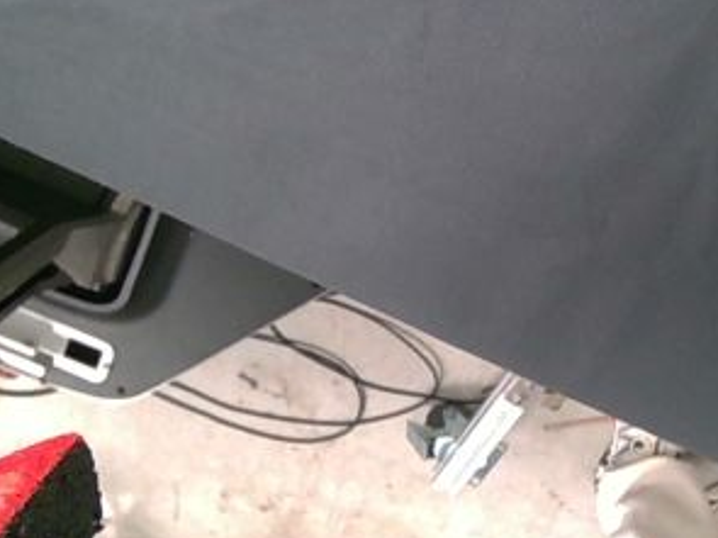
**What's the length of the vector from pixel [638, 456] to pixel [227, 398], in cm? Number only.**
66.5

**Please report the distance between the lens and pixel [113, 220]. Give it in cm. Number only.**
89.9

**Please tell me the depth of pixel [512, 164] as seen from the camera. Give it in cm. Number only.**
24.3

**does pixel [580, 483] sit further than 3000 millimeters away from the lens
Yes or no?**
no

